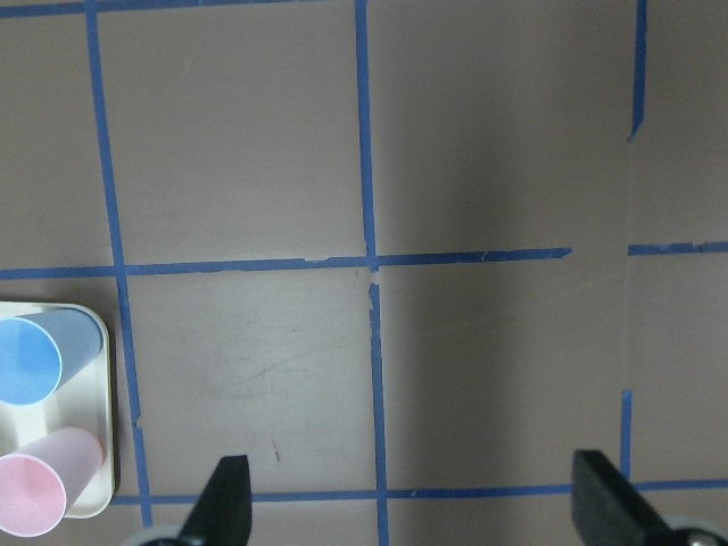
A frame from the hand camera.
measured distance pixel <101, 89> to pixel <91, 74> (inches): 0.6
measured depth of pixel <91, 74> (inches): 18.7
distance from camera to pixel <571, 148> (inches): 18.7
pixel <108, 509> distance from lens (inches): 21.3
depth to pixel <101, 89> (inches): 18.7
